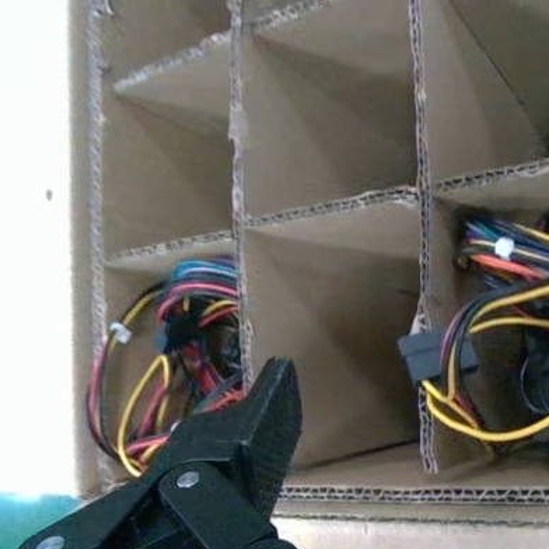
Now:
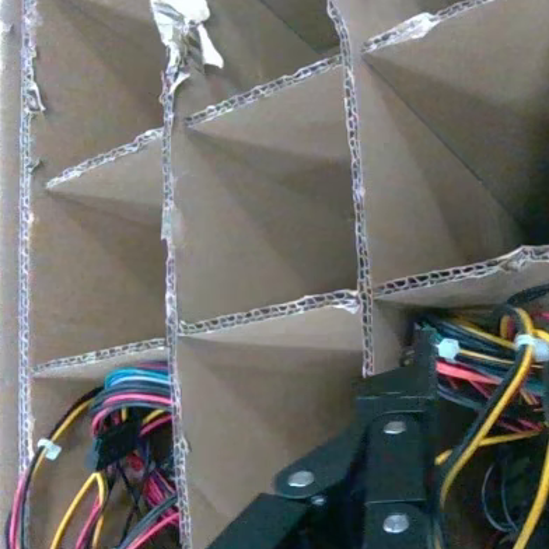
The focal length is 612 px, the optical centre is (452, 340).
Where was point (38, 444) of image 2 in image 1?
[111, 327]
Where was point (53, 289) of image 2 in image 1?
[121, 186]
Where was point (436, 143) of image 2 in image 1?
[485, 59]
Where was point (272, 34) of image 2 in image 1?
out of view
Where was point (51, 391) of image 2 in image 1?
[121, 281]
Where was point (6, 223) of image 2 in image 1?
[77, 122]
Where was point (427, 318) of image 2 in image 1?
[479, 217]
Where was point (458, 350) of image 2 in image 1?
[514, 249]
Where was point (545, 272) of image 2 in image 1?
out of view
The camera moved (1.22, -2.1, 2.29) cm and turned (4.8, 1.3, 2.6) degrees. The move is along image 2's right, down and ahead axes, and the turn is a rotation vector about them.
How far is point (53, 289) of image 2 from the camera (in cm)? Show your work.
Match in image 1: (121, 186)
Lens distortion: small
Corrected for the turn = (121, 186) rotated by (-4.8, -1.3, -2.6) degrees = (103, 253)
Parallax in x = 103 - 53 = 50 px
Pixels from centre = 103 - 452 = -349 px
Depth = (focal length * move right - pixels from centre * move ahead) / parallax = (612 * 1.22 - (-349) * 2.29) / 50 = (746.64 - (-799.21)) / 50 = 1545.85 / 50 = 30.9 cm
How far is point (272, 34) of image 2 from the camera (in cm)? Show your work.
Match in image 1: out of view, so can't triangulate
Depth: about 33.8 cm
